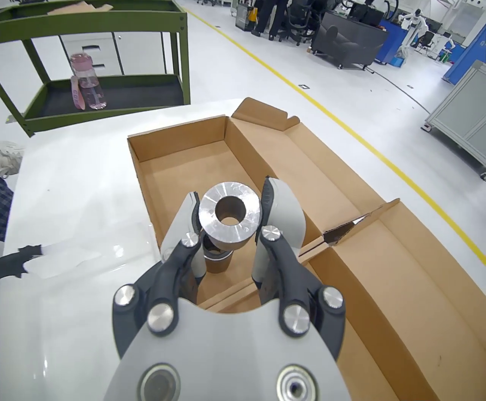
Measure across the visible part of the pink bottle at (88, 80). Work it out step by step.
Actual span ≈ 7.6 cm
Endpoints: (79, 84), (97, 78)
Apparent span = √((97 - 79)² + (84 - 78)²) = 19 px
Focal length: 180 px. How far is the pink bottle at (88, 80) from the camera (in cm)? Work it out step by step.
Depth = focal length · actual span / apparent span = 180 · 7.6 / 19 = 72.0 cm
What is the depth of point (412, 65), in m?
4.336
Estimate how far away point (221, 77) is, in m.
2.062
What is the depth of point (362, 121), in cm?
193.3
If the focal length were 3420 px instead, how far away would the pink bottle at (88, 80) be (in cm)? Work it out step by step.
Depth = focal length · actual span / apparent span = 3420 · 7.6 / 19 = 1368.0 cm
